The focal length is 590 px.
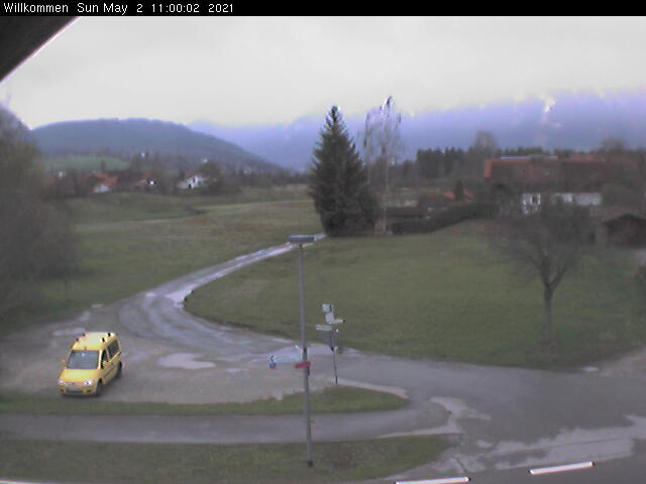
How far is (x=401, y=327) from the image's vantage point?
858 inches

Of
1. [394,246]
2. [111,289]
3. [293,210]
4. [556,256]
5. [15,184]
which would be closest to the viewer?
[556,256]

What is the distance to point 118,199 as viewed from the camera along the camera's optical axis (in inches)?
1475

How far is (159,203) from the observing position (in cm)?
4209

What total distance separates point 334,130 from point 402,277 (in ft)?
75.4

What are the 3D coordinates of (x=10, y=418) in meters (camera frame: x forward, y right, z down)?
(13.01, -6.87, 3.90)

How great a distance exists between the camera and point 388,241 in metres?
47.9

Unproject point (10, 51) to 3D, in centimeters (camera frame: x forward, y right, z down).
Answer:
(433, -229, -139)

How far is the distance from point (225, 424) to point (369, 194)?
4098 centimetres

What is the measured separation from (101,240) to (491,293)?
33.1m

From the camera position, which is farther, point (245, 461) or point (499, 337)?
point (499, 337)

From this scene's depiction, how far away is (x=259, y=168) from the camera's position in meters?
47.0

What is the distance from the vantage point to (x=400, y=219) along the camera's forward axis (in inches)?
2160

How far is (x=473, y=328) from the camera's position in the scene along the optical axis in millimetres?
20922

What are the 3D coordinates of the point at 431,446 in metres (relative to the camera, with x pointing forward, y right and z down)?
(11.25, 2.06, 3.89)

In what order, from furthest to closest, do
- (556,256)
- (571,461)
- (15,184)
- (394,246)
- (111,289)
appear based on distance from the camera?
1. (394,246)
2. (111,289)
3. (15,184)
4. (556,256)
5. (571,461)

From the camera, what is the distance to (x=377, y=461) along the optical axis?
10.6m

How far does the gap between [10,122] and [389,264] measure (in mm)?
22049

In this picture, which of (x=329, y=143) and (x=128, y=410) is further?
(x=329, y=143)

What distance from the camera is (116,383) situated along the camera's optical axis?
54.5 ft

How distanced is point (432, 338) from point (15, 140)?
66.9 feet

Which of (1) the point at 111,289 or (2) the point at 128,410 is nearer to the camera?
(2) the point at 128,410

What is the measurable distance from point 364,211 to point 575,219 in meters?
33.9
